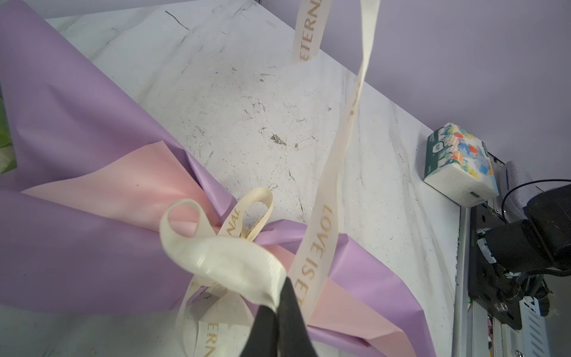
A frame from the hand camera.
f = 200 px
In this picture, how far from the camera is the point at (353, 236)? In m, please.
0.27

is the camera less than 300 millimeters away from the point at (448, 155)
No

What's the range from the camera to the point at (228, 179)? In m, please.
0.26

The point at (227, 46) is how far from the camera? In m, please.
0.42

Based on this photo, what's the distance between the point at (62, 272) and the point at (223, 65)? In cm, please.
36

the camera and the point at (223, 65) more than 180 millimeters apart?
Yes

